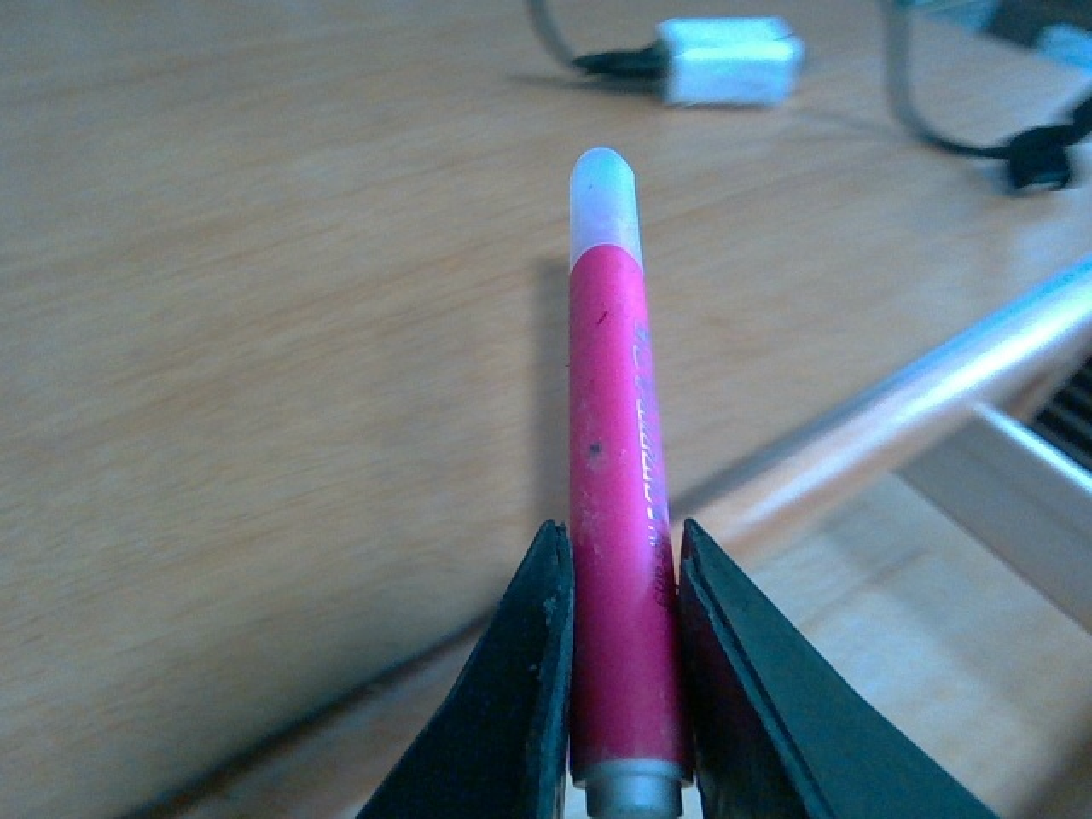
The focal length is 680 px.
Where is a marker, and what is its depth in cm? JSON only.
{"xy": [611, 476], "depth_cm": 10.3}
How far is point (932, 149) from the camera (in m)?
0.26
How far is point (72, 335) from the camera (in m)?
0.17
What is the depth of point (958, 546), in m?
0.38
